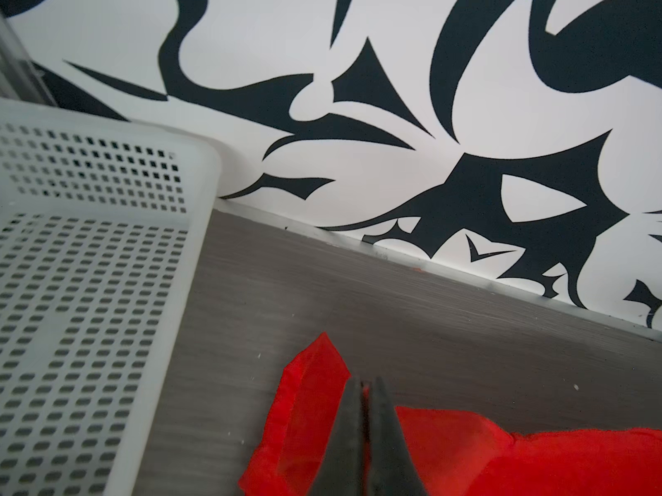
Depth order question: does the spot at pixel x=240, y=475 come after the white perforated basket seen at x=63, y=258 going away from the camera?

no

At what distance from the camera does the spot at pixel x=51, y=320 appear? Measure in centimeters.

29.8 cm

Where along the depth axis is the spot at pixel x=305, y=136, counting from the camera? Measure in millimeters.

324 mm

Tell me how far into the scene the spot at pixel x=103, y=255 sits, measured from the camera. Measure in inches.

13.2 in

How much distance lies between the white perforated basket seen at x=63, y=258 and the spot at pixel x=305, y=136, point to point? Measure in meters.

0.282 m

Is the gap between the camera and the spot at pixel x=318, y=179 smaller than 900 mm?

yes

